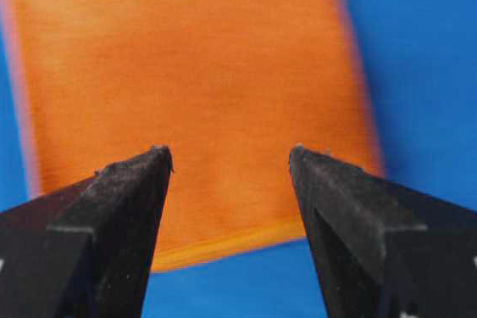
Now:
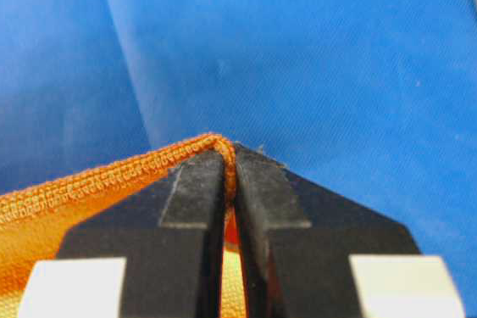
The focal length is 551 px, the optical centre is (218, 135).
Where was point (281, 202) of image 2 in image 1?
on the gripper
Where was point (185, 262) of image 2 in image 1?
on the gripper
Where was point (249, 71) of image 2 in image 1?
out of view
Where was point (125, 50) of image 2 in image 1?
out of view
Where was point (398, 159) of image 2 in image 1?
out of view
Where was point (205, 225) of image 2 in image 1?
on the gripper
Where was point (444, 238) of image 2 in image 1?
out of view
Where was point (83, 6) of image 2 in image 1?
out of view
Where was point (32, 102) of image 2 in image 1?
out of view
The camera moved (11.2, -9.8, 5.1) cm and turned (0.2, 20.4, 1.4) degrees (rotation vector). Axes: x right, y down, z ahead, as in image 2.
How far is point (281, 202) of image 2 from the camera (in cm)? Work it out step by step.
Same point in image 1: it moves with the camera, so can't triangulate
Depth by eye ≈ 10.0 cm
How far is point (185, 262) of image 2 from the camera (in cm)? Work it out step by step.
Same point in image 1: it moves with the camera, so can't triangulate
Depth by eye ≈ 7.8 cm
